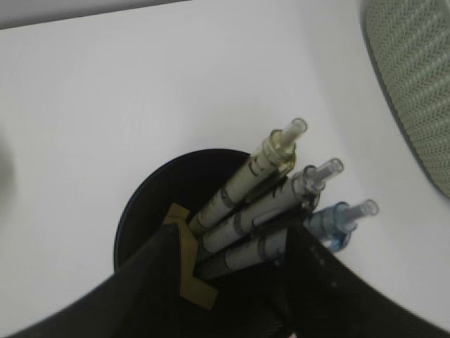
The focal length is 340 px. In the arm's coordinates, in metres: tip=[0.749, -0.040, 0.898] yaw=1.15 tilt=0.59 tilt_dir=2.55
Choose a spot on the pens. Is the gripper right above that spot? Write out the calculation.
Pens: pixel (274, 190)
Where the gripper would land: (216, 249)
Offset right in the picture ≈ 0.020 m
Offset up in the picture ≈ 0.026 m
Picture right, in the arm's axes = (cos(yaw), sin(yaw)) = (cos(1.15), sin(1.15)) = (0.408, 0.913)
Picture up, in the arm's axes = (-sin(yaw), cos(yaw)) = (-0.913, 0.408)
Move = offset right × picture right + offset up × picture up = 0.020 × (0.408, 0.913) + 0.026 × (-0.913, 0.408) = (-0.016, 0.029) m
Goal = tip + move = (0.749, -0.040) + (-0.016, 0.029) = (0.733, -0.011) m
Length of the move = √((-0.016)² + 0.029²) = 0.033 m
Lined up (within 0.02 m)? 0.033 ≥ 0.02, so no
